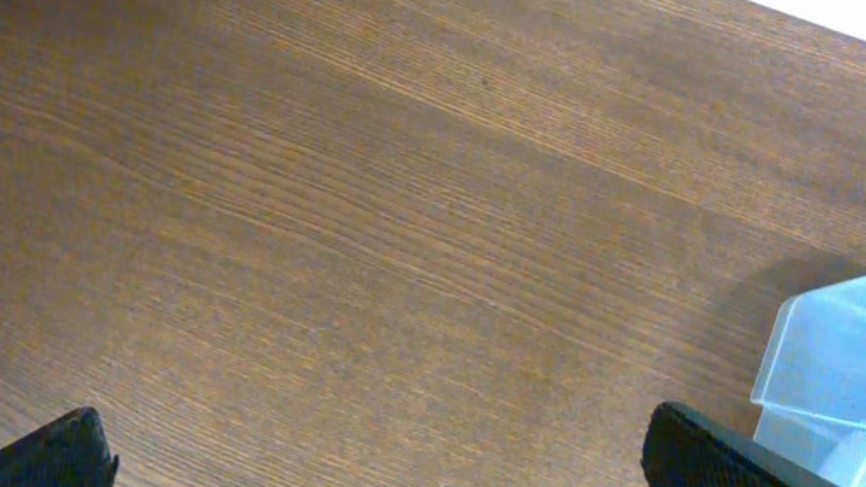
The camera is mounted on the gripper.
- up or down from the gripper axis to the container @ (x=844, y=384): down
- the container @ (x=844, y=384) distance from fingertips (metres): 0.333
